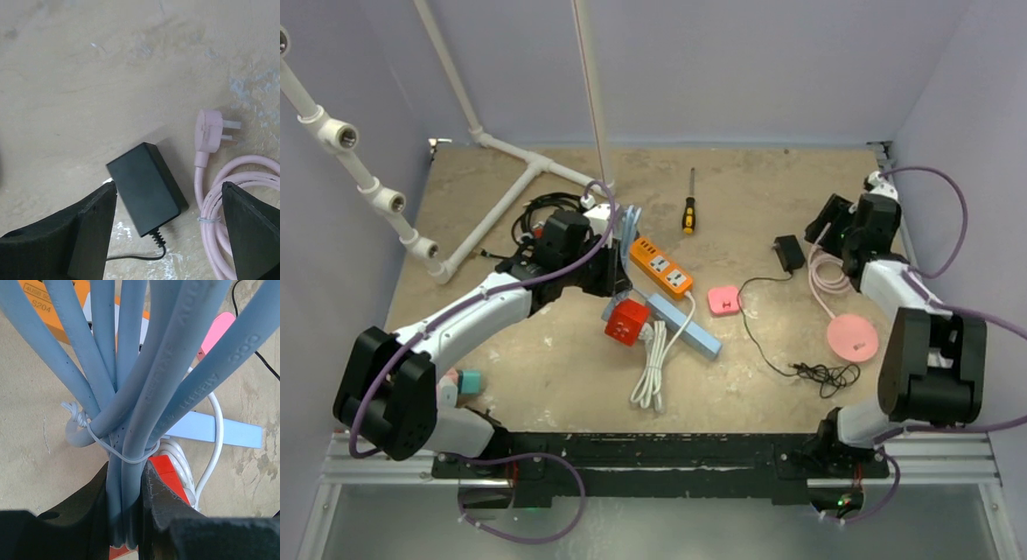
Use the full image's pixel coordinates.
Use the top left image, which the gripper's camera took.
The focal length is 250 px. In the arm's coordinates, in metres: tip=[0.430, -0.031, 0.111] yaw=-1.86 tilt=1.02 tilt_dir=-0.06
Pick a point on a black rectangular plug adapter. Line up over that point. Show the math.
Black rectangular plug adapter: pixel (148, 188)
Where the gripper would land: (202, 187)
Error right in the picture ≈ -0.041 m
Error up in the picture ≈ -0.001 m
Picture right, in the arm's axes = (cos(yaw), sin(yaw)) = (cos(-1.86), sin(-1.86)) = (-0.285, -0.958)
Picture up, in the arm's axes = (-sin(yaw), cos(yaw)) = (0.958, -0.285)
Move = error right * picture right + error up * picture up = -0.041 * (-0.285, -0.958) + (-0.001) * (0.958, -0.285) = (0.011, 0.040) m
Goal = tip + move = (0.430, -0.031) + (0.011, 0.040) = (0.441, 0.009) m
Distance to move = sqrt(0.011^2 + 0.040^2) = 0.041 m
Lined up before the move (within 0.02 m)? 0.041 >= 0.02, so no
